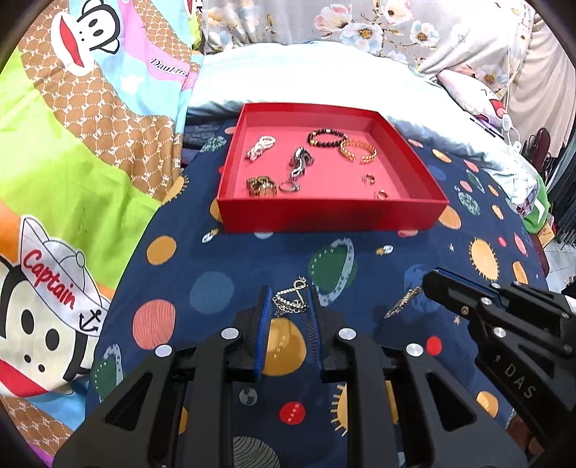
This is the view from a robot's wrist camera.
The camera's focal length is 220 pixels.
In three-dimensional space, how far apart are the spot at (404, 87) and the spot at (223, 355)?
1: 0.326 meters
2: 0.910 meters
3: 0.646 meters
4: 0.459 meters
2: 0.910 meters

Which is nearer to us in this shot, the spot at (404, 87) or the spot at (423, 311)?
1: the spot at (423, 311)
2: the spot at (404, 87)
1: the spot at (423, 311)

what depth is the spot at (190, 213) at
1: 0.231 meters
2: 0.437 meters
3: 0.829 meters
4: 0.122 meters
1: 0.231 meters

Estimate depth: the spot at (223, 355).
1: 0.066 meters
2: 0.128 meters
1: 0.066 meters

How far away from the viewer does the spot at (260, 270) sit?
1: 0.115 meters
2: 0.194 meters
2: 0.194 meters

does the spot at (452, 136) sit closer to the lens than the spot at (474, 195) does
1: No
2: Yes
1: No

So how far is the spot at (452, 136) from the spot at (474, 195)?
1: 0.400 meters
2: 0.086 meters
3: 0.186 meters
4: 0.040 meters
3: 0.186 meters

